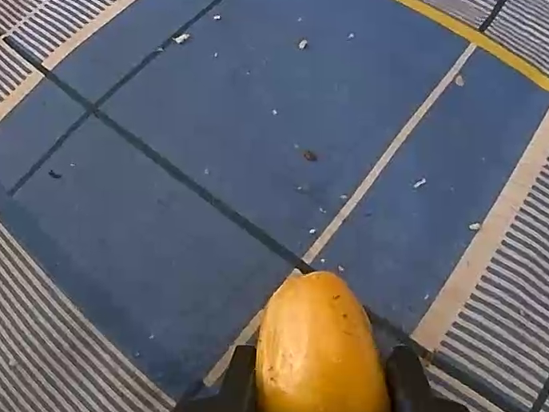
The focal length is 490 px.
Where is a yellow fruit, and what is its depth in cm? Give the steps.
Location: (318, 372)
Opposite edges: (256, 379), (379, 361)
Size in the image = sqrt((379 - 256)^2 + (379 - 361)^2) = 124 px
True size ≈ 2.7 cm
Distance from the camera = focal length * true size / size in the image = 490 * 2.7 / 124 = 10.7 cm
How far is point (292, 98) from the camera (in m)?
0.161
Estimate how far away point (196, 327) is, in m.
0.130
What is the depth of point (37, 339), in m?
0.127
